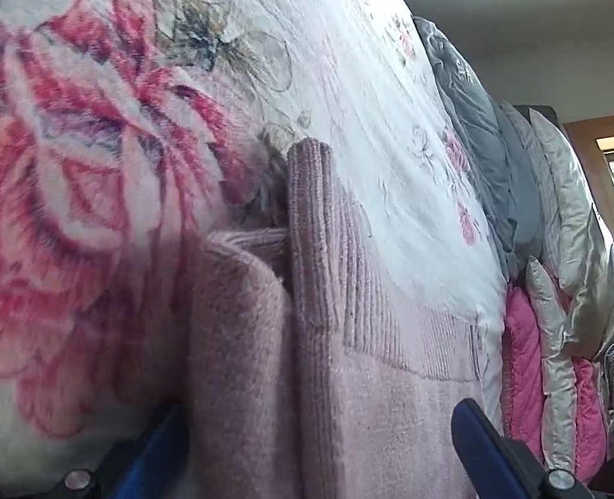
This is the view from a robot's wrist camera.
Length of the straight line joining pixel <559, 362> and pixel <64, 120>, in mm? approx. 1090mm
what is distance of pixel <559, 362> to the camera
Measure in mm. approx. 803mm
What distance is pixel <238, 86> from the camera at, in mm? approx. 129mm
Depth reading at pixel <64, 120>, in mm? approx. 68mm
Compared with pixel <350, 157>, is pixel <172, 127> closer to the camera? yes
